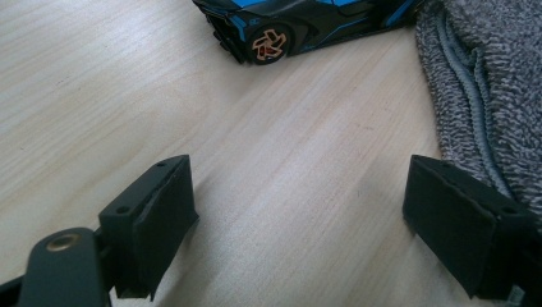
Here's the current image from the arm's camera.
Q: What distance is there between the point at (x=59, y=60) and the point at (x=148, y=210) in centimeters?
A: 12.7cm
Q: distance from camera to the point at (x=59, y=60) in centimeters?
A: 14.1cm
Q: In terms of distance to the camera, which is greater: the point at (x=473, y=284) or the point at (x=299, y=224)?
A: the point at (x=299, y=224)
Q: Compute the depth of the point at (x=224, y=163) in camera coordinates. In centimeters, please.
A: 11.4cm
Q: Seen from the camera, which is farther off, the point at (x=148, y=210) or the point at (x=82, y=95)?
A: the point at (x=82, y=95)
